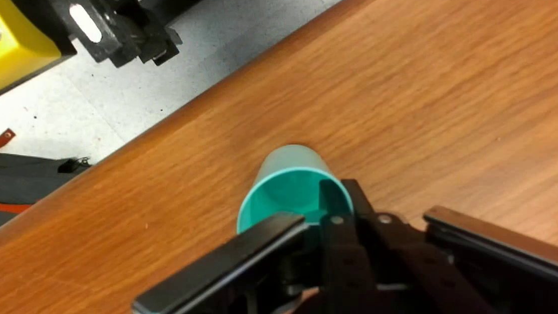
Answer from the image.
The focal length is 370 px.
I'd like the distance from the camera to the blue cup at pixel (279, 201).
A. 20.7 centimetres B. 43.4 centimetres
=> A.
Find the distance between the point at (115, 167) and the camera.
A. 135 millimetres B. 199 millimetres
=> B.
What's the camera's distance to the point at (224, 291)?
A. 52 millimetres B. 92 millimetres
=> B.
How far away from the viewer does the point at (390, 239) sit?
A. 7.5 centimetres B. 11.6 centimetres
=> B.
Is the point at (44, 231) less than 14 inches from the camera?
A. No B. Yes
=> B.
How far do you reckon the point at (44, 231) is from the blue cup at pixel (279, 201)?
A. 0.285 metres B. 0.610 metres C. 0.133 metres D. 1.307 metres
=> C.
